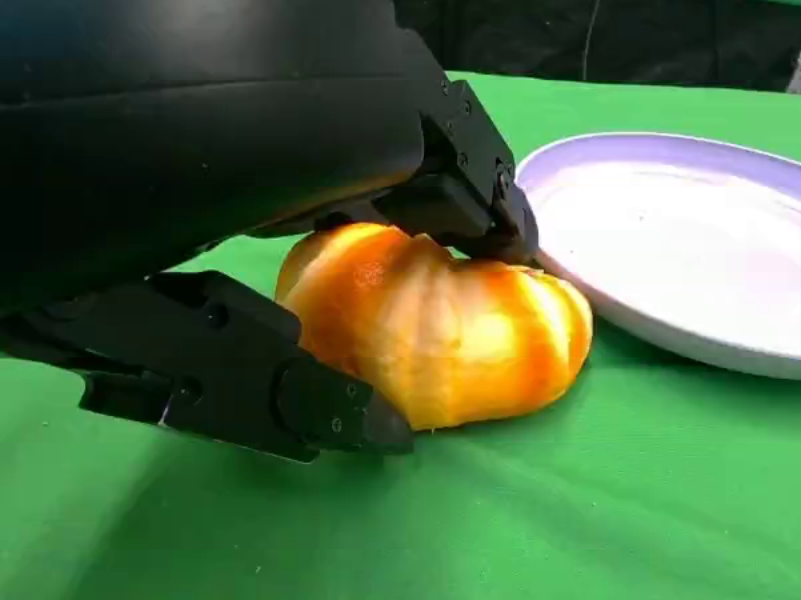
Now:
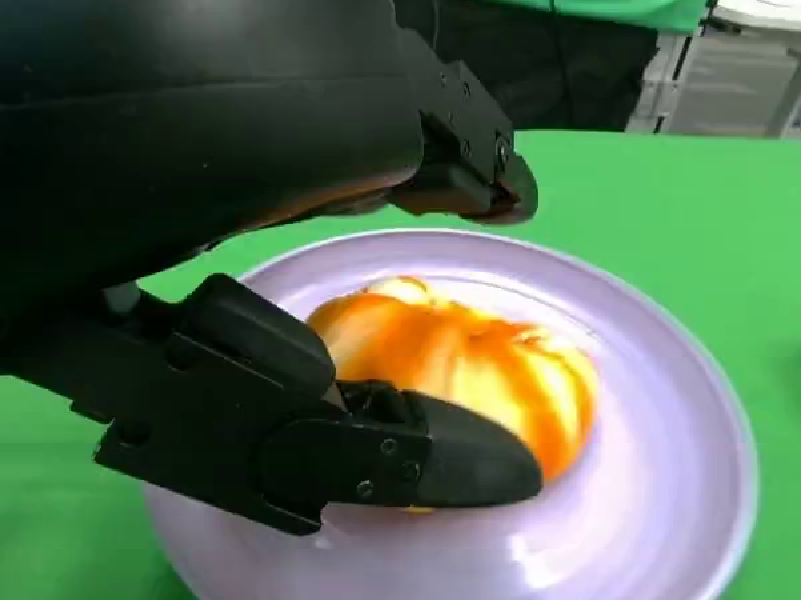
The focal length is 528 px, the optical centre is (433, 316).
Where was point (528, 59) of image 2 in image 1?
[680, 38]
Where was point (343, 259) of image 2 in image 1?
[603, 150]
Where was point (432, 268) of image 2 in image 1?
[669, 166]
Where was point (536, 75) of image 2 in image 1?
[686, 55]
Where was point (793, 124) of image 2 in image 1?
out of view
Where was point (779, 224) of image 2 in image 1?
out of view
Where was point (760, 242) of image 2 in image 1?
out of view
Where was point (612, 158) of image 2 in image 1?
[793, 112]
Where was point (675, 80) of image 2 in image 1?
out of view
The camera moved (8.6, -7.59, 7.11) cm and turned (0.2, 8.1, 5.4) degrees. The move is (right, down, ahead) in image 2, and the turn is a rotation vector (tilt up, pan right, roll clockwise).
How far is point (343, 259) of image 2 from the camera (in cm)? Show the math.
In image 1: (603, 150)
Lens distortion: small
Corrected for the turn = (603, 150) rotated by (-0.2, -8.1, -5.4) degrees = (508, 146)
Shift in x = 508 - 343 = 165 px
Pixels from centre = 508 - 433 = 75 px
Depth = (focal length × move right - pixels from centre × move ahead) / shift = (528 × 8.6 - 75 × 7.11) / 165 = (4540.8 - 533.25) / 165 = 4007.55 / 165 = 24.3 cm
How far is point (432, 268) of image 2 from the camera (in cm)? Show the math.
In image 1: (669, 166)
Lens distortion: small
Corrected for the turn = (669, 166) rotated by (-0.2, -8.1, -5.4) degrees = (570, 158)
Shift in x = 570 - 432 = 138 px
Pixels from centre = 570 - 433 = 137 px
Depth = (focal length × move right - pixels from centre × move ahead) / shift = (528 × 8.6 - 137 × 7.11) / 138 = (4540.8 - 974.07) / 138 = 3566.73 / 138 = 25.8 cm
